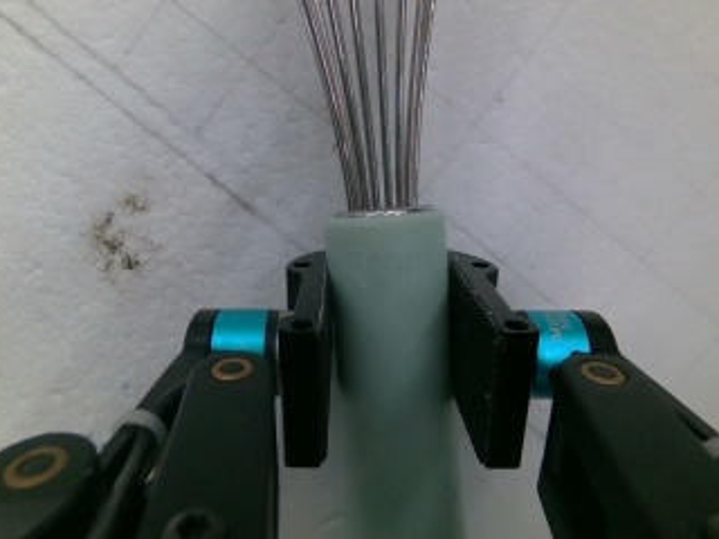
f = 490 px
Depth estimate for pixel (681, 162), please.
~11.0 centimetres

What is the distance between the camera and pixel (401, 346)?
~7.6 centimetres

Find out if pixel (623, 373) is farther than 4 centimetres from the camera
Yes

